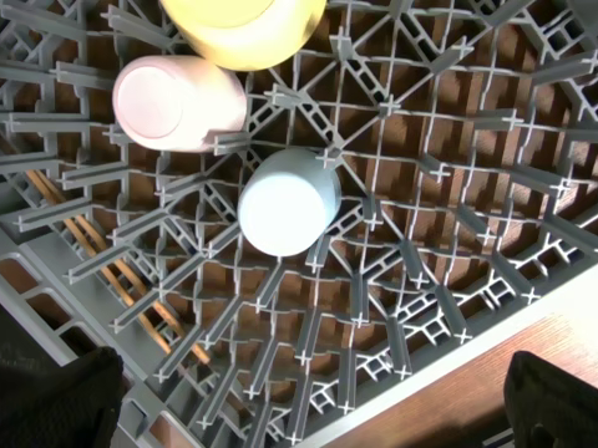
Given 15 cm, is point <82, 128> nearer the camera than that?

no

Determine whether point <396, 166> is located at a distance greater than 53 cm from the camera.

no

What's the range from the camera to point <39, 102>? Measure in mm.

roughly 363 mm

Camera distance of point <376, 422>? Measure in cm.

roughly 42.0 cm

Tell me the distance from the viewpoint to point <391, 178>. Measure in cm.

roughly 34.7 cm

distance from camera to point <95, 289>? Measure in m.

roughly 0.390 m

